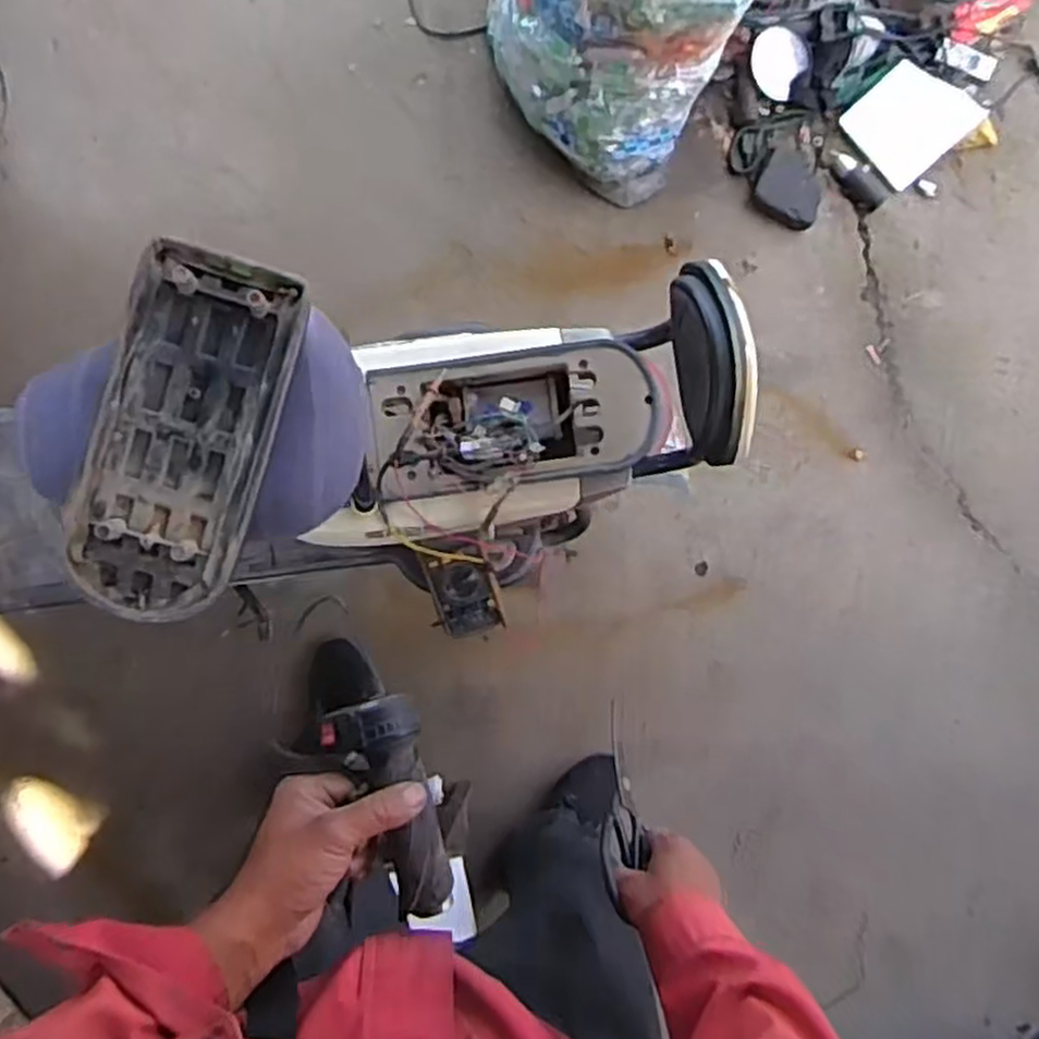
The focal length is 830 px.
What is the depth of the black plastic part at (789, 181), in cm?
150.7
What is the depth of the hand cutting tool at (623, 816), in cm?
74.3
